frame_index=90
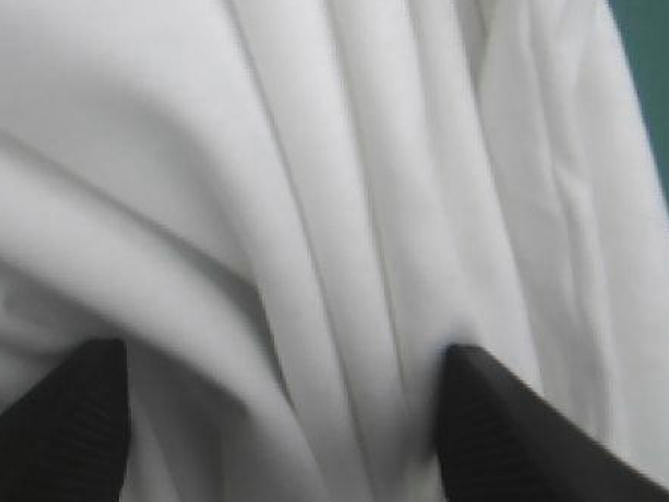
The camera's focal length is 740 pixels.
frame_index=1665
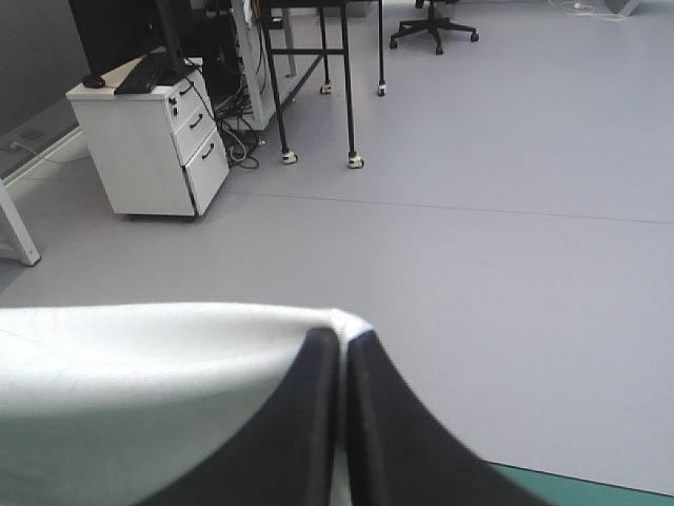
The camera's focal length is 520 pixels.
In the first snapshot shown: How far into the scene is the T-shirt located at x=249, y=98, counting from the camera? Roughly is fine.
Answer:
11 centimeters
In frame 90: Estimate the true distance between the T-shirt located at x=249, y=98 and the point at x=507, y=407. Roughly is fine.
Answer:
6 centimeters
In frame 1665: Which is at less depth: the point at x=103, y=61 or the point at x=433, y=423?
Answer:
The point at x=433, y=423
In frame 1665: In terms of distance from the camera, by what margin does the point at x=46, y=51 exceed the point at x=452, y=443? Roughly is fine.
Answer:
241 centimeters
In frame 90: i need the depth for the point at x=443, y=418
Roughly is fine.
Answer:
12 centimeters
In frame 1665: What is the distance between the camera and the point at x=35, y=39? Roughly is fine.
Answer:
242 centimeters
